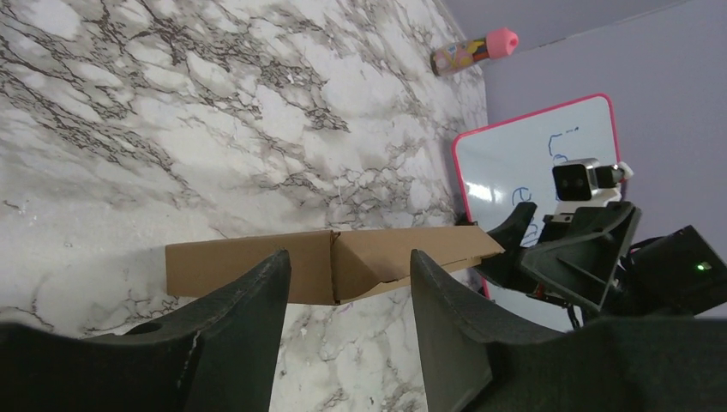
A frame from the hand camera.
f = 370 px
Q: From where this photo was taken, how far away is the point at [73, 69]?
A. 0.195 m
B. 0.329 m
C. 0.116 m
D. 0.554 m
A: A
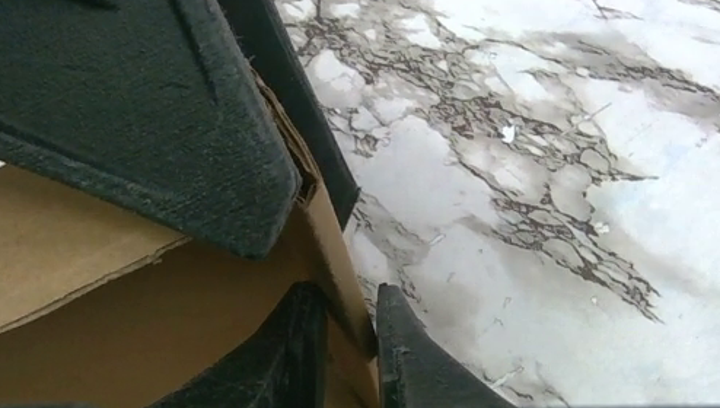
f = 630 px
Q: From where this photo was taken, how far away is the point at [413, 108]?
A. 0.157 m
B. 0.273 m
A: B
